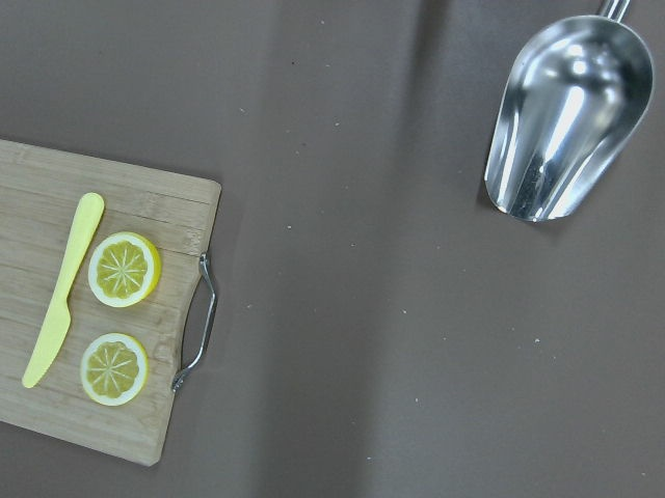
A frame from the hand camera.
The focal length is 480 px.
If you measured straight from the surface at (x=444, y=375) to the surface at (x=289, y=218) with a ruler, what would you get?
Close to 17.9 centimeters.
In the actual world, the surface at (x=428, y=260) is how far from the surface at (x=561, y=376)?
It comes to 13.3 centimeters.
Find the distance between the surface at (x=289, y=218) and the camera.
The camera is 40.7 centimeters from the surface at (x=289, y=218).
please estimate depth for the surface at (x=561, y=376)
Maybe 36.7 centimeters.
At what distance from the camera does the surface at (x=428, y=260) appear?
It's about 38.8 centimeters away.
Along the viewing direction, how far away is the surface at (x=228, y=336)?
The surface at (x=228, y=336) sits about 40.5 centimeters away.
How much distance separates the camera from the surface at (x=248, y=230)?
I'd say 41.1 centimeters.
How far away does the surface at (x=82, y=199) sit from the point where this was shot?
41.0 centimeters or so.
